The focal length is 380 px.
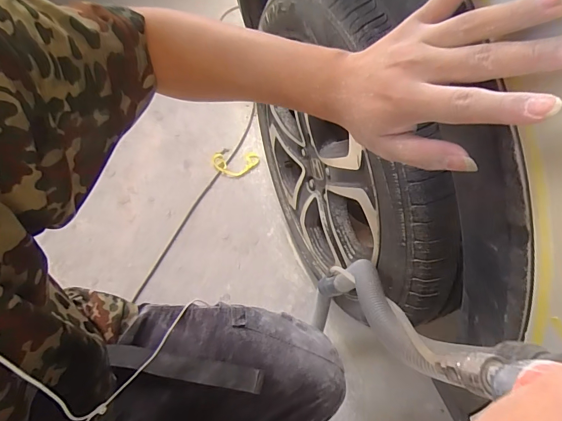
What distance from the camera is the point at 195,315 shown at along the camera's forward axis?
583 mm

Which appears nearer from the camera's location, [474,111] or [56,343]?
[474,111]

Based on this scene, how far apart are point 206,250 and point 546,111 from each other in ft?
2.865

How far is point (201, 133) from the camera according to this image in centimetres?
119.5

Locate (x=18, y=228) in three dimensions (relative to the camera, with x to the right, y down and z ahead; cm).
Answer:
(-18.1, 1.2, 26.2)

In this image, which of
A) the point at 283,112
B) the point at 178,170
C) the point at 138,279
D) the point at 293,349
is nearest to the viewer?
the point at 293,349

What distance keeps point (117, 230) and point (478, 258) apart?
3.032 feet

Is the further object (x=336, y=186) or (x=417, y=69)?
(x=336, y=186)

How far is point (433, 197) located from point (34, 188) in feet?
1.266

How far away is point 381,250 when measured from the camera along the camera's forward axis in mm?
526

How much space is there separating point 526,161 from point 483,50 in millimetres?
80

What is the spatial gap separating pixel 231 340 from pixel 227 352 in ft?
0.057

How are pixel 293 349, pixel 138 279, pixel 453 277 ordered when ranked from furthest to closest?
1. pixel 138 279
2. pixel 293 349
3. pixel 453 277

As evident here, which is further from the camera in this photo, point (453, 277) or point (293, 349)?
point (293, 349)

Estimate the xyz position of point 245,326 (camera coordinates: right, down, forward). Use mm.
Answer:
(-54, 179, 587)

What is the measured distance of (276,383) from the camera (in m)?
0.559

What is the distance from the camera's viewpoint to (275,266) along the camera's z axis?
959 mm

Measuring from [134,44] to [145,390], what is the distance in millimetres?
414

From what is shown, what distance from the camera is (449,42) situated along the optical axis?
23.4cm

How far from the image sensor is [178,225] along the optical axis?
1023 millimetres

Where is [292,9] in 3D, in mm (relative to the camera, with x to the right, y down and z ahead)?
(17, -294, 551)

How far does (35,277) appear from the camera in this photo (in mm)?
301

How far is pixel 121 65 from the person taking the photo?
34.3 cm
